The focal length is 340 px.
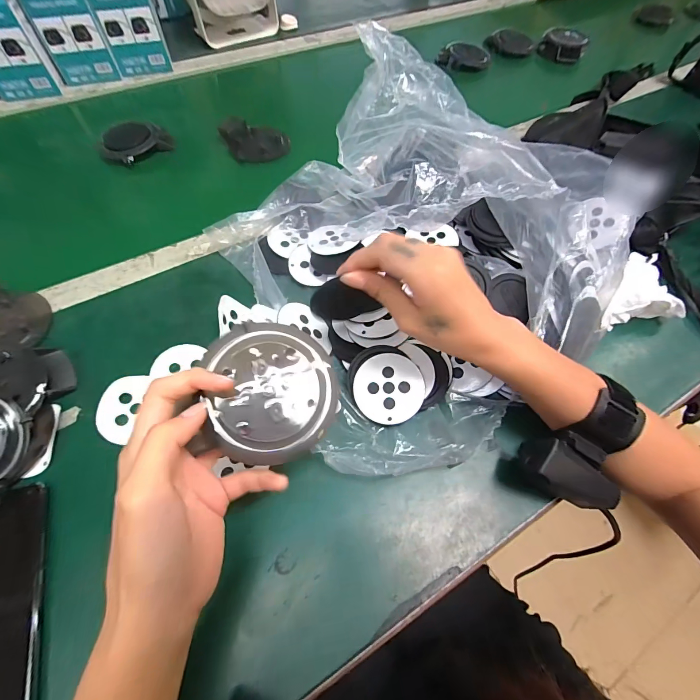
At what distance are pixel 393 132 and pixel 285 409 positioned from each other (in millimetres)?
296

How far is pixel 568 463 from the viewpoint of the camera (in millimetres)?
259

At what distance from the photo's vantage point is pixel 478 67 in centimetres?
67.9

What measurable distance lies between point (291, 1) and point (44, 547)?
1.08 metres

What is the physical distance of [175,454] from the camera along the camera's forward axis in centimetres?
17.0

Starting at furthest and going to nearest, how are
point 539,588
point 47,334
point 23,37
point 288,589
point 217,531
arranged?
1. point 539,588
2. point 23,37
3. point 47,334
4. point 288,589
5. point 217,531

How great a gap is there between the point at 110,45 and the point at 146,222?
350 millimetres

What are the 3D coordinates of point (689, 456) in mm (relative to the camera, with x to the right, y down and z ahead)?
(252, 79, 255)

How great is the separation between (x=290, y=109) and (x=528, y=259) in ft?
2.34

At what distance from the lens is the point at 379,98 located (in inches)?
13.55

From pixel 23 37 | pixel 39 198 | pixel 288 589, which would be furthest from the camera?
pixel 39 198

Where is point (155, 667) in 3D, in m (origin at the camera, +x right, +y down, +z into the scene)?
(-0.091, 0.148, 0.160)

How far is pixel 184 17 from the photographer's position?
0.70m

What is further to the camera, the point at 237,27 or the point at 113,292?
the point at 237,27

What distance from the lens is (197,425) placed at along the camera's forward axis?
7.25 inches

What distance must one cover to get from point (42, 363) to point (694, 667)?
45.42 inches

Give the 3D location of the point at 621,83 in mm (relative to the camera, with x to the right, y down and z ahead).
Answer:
(479, -470, 605)

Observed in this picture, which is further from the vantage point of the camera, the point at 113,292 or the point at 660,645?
the point at 660,645

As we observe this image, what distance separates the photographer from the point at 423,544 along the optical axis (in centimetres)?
26.9

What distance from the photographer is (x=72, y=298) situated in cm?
36.9

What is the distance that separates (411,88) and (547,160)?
0.661 ft

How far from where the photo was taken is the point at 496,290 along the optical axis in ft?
1.13
